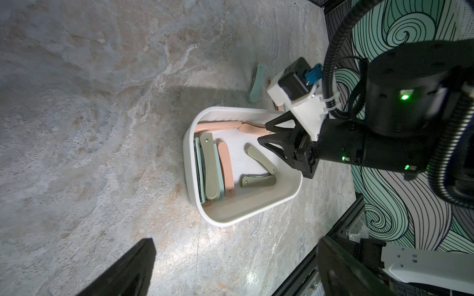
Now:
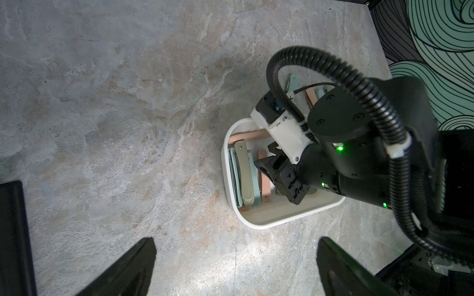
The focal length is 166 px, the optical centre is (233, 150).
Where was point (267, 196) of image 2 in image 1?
[231, 190]
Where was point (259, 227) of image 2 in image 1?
[222, 224]
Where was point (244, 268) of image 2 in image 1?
[205, 262]
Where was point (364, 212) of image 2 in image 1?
[308, 198]
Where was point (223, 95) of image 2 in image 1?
[187, 74]
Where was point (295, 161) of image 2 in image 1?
moved
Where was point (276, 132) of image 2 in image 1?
moved
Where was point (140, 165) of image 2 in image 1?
[72, 155]
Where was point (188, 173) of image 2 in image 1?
[142, 165]
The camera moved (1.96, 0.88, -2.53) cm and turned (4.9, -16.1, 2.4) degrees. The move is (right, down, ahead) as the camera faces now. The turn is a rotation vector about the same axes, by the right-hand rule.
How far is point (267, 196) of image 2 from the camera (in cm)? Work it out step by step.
Same point in image 1: (231, 190)
Lens distortion: small
With the camera's turn undone = (231, 190) rotated by (-4.9, 16.1, -2.4) degrees = (281, 206)
Parallax in x = 281 - 267 = 14 px
Pixels from centre = 281 - 233 = 48 px
Depth = (focal length × move right - pixels from centre × move ahead) / parallax = (166 × 1.96 - 48 × (-2.53)) / 14 = (325.36 - (-121.44)) / 14 = 446.8 / 14 = 31.9 cm
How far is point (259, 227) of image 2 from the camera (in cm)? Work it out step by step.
Same point in image 1: (222, 224)
Lens distortion: small, but non-square pixels can throw off triangulation
Depth by eye ≈ 24.9 cm
